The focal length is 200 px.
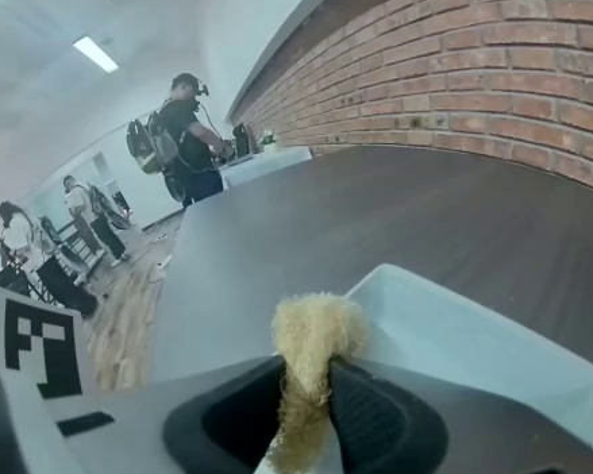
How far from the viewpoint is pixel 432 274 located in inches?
6.70

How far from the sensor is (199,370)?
0.150 meters

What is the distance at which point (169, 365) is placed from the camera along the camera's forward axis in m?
0.160

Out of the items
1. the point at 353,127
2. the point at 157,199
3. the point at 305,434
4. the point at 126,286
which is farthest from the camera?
the point at 157,199

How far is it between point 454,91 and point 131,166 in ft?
15.729

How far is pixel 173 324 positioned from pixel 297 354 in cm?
19.0

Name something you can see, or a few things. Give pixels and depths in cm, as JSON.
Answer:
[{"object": "tan scrubber", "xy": [311, 328], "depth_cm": 9.9}]

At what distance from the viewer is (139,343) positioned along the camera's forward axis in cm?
120.4

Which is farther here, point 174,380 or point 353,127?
point 353,127

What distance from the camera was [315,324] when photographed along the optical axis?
3.94 inches

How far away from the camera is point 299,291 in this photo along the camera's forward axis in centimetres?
20.5

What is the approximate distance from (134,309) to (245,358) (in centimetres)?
216.4

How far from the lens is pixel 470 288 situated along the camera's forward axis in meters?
0.143

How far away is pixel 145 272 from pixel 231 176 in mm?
1932

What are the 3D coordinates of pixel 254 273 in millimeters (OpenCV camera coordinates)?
(-53, 46, 253)

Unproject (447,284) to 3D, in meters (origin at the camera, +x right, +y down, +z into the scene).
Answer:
(0.137, 0.041, 0.155)

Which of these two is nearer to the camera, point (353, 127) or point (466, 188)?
point (466, 188)

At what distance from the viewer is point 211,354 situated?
0.533ft
